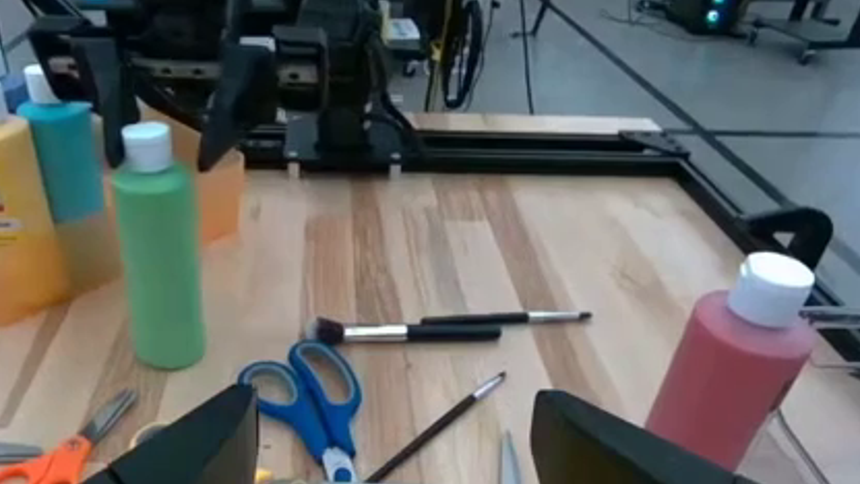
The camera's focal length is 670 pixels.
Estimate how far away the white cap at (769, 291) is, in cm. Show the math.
True size ≈ 3.2 cm
Edges: (753, 323), (787, 257)
Apparent size = sqrt((787 - 753)^2 + (323 - 257)^2) = 74 px
Distance from the camera = focal length * true size / apparent size = 670 * 3.2 / 74 = 29.0 cm
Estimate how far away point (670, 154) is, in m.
0.74
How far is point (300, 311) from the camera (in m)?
0.52
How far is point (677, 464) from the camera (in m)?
0.08
